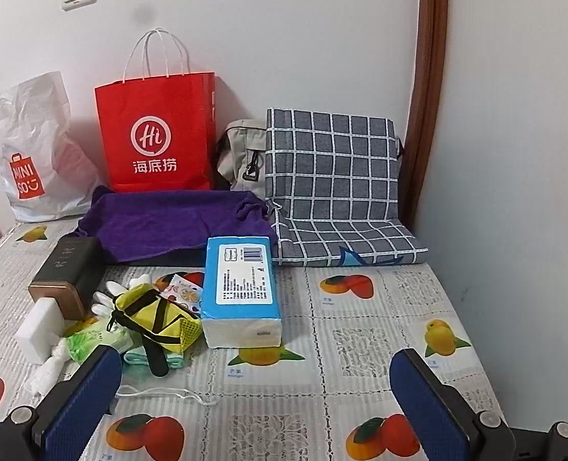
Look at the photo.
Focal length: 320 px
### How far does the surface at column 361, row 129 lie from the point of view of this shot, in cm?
60.3

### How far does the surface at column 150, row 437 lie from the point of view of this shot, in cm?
24.5

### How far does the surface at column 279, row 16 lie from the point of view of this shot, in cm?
58.1

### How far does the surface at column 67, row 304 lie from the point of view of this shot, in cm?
34.6

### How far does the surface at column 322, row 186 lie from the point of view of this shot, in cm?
59.5

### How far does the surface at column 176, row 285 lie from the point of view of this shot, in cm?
40.7

